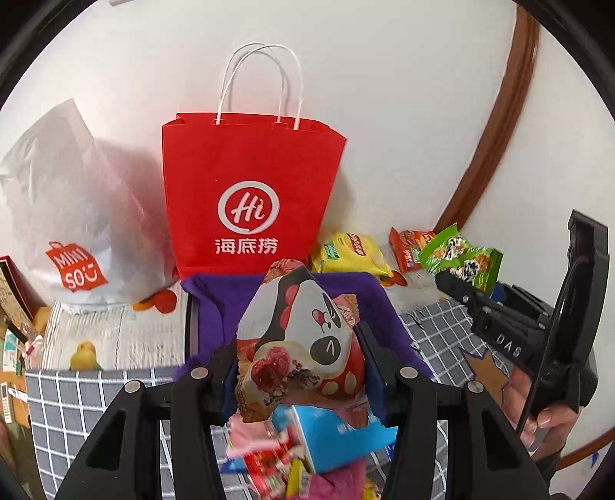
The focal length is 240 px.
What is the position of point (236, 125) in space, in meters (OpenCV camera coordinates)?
(-0.075, -0.158, 0.223)

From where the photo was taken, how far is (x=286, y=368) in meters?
0.07

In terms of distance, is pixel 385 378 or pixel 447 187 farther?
pixel 447 187

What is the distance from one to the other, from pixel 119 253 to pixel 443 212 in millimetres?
768

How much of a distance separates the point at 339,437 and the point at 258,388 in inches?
7.87

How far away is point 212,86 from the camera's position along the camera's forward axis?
24.8 cm

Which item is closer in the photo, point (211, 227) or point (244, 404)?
point (244, 404)

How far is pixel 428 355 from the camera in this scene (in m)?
0.37

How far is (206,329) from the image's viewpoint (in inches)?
12.60

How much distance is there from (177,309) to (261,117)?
1.084ft

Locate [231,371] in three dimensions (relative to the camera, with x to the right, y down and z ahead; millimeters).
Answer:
(-26, 38, 77)

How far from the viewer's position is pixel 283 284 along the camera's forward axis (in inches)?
3.96

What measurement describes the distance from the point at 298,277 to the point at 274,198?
231mm

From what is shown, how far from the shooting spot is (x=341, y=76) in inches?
11.27

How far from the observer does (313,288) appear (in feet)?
0.33

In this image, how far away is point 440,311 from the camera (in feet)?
1.50

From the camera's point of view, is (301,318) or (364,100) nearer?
(301,318)

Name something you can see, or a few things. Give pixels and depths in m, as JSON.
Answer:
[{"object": "panda snack bag", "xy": [303, 330], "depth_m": 0.086}, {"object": "red paper bag", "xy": [250, 192], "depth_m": 0.292}]
